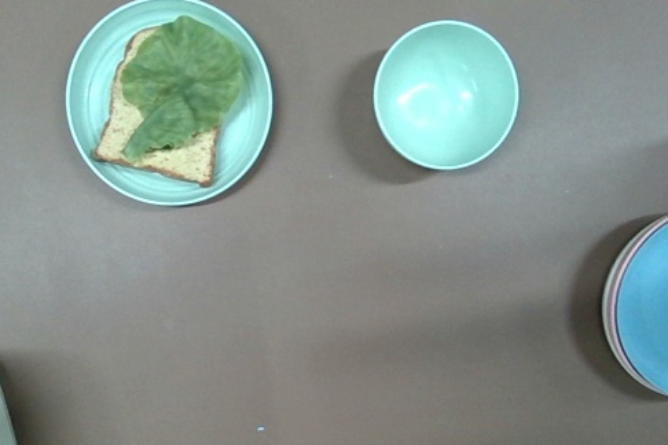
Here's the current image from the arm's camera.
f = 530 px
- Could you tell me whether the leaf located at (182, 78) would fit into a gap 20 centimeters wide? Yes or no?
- yes
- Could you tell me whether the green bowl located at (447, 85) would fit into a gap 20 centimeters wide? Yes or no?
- yes
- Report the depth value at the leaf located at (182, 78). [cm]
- I'd say 50.7 centimeters.
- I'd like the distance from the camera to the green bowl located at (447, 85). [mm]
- The depth is 528 millimeters.
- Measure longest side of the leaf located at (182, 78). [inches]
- Looks like 5.8 inches.
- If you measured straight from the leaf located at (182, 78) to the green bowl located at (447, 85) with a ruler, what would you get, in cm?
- Close to 26.1 centimeters.
